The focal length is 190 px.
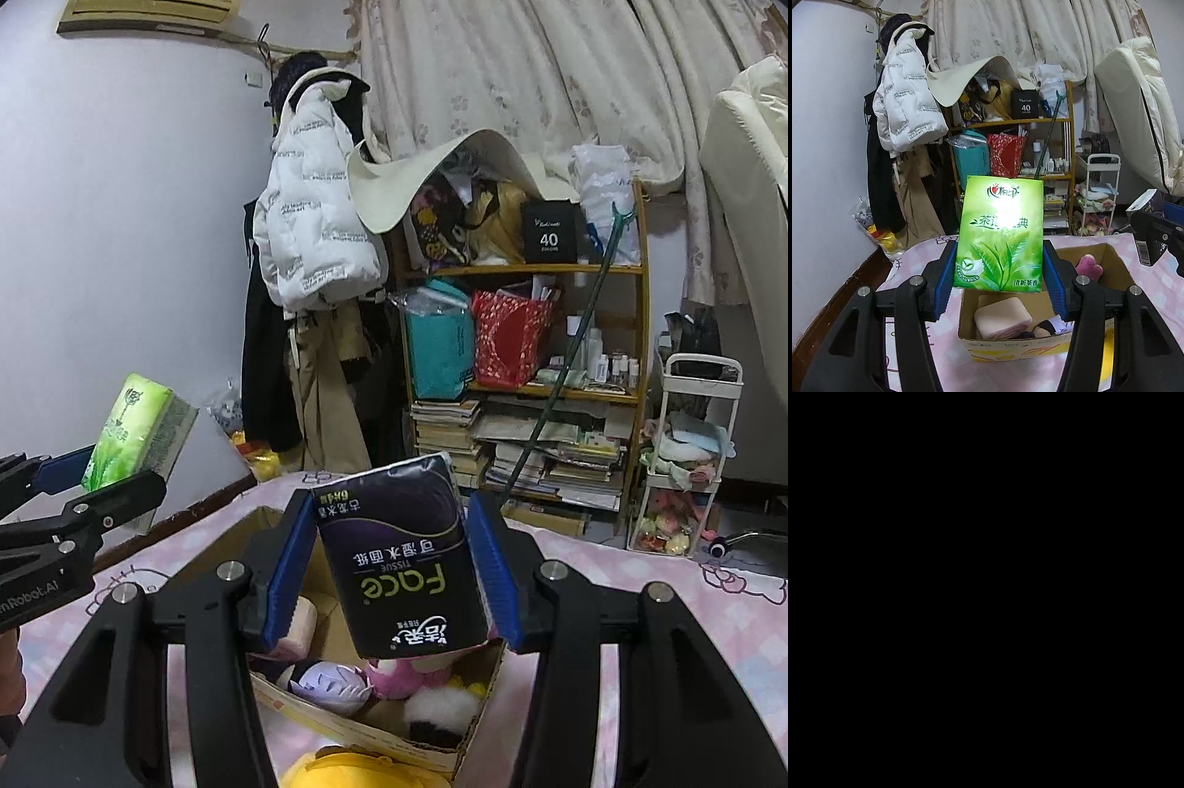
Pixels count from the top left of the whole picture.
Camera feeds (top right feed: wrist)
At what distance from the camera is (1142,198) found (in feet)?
0.425

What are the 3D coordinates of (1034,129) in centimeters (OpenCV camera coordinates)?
(30.8, -45.1, 117.6)

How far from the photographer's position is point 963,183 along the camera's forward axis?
1.045m

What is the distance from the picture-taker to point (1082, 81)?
885 millimetres

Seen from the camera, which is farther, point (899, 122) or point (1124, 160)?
point (1124, 160)

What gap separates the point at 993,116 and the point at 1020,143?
22.0cm

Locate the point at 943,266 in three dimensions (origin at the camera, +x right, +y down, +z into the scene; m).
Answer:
(-0.024, 0.037, 0.090)

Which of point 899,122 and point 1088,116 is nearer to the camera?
point 899,122

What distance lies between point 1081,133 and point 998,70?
0.683 metres

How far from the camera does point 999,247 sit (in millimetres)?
103

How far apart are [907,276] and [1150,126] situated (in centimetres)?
101.2

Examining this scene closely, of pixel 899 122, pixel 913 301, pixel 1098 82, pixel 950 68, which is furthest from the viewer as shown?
pixel 950 68

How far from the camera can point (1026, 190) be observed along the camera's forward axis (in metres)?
0.117

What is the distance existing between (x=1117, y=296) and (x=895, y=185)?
1.045 metres

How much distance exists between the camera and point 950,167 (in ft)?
3.880

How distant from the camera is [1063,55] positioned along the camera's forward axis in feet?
2.793

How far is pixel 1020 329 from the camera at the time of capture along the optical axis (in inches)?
8.90
